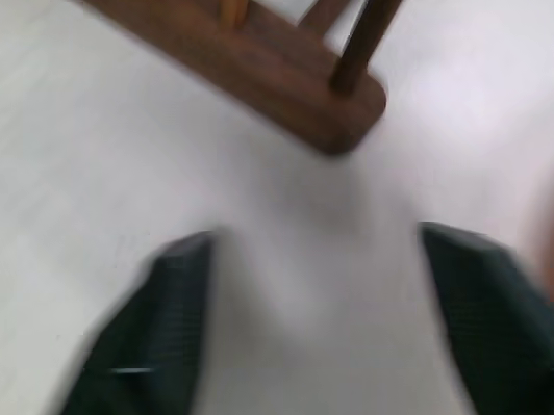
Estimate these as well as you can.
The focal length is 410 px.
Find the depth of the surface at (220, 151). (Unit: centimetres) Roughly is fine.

I'd say 13 cm.

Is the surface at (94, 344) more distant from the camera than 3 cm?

Yes.

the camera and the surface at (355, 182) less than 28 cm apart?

Yes.

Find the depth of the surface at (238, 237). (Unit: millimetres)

Roughly 115 mm from the viewpoint.

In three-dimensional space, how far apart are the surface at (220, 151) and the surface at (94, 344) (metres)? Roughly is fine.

roughly 0.07 m

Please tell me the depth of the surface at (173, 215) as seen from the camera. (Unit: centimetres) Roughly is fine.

The depth is 11 cm.

